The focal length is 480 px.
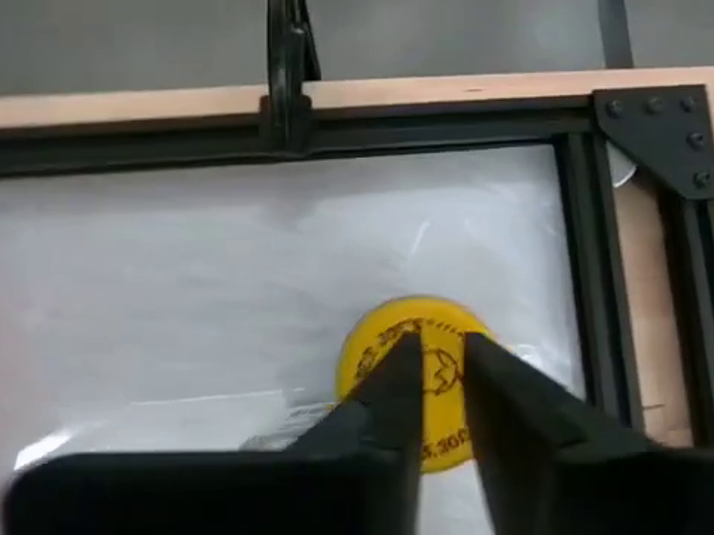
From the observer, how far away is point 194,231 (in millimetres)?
254

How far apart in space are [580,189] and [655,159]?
0.040 metres

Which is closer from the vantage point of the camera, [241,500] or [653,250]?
[241,500]

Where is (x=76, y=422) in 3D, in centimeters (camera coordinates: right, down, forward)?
(-13.6, 7.6, 24.3)

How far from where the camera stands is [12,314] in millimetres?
251

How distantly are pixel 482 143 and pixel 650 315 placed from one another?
0.418 feet

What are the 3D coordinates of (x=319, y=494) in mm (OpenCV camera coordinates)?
(-3, 17, 35)

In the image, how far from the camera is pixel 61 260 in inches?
9.99

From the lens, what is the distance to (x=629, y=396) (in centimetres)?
22.5

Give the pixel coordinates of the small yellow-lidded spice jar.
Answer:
(442,397)

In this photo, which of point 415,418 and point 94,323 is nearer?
point 415,418

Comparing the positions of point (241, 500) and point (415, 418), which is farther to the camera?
point (415, 418)

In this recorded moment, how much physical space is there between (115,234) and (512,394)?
9.32 inches

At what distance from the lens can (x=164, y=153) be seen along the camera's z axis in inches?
9.71

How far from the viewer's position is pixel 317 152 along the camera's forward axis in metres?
0.251

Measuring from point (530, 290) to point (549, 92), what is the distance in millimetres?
110

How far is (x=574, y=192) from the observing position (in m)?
0.243

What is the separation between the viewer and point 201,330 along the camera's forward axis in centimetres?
24.8
